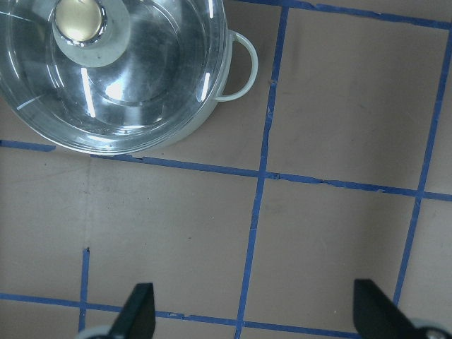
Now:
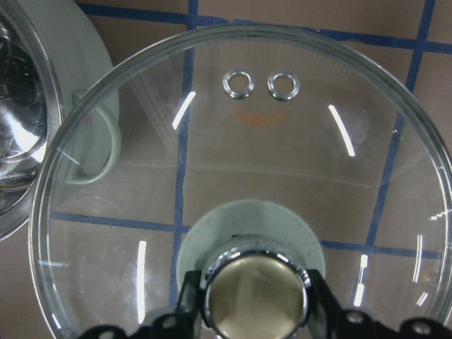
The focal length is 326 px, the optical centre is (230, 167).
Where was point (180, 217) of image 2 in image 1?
[265, 163]
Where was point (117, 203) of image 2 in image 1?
[217, 147]
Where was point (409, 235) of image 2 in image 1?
out of view
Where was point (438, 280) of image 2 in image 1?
out of view
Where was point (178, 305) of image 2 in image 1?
on the gripper
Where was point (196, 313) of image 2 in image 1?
on the gripper
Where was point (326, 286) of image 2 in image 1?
on the gripper
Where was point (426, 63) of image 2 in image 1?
out of view
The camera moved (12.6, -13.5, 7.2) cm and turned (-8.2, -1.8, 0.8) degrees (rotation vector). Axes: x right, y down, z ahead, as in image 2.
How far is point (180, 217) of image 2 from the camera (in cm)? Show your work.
In image 1: (265, 163)
Lens distortion: small
With the camera's turn undone = (265, 163) rotated by (8.2, 1.8, -0.8) degrees = (276, 115)
Disparity in y = 115 - 217 = -102 px
Pixels from centre = 115 - 167 = -52 px
Depth = (focal length · move down - pixels from centre · move ahead) / disparity = (326 · (-13.5) - (-52) · 7.2) / (-102) = (-4401 - (-374.4)) / (-102) = -4026.6 / (-102) = 39.5 cm
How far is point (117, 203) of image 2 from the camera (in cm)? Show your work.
In image 1: (217, 147)
Lens distortion: small
With the camera's turn undone = (217, 147) rotated by (8.2, 1.8, -0.8) degrees = (227, 100)
Disparity in x = 227 - 117 = 110 px
Pixels from centre = 227 - 230 = -3 px
Depth = (focal length · move right - pixels from centre · move ahead) / disparity = (326 · 12.6 - (-3) · 7.2) / 110 = (4107.6 - (-21.6)) / 110 = 4129.2 / 110 = 37.5 cm
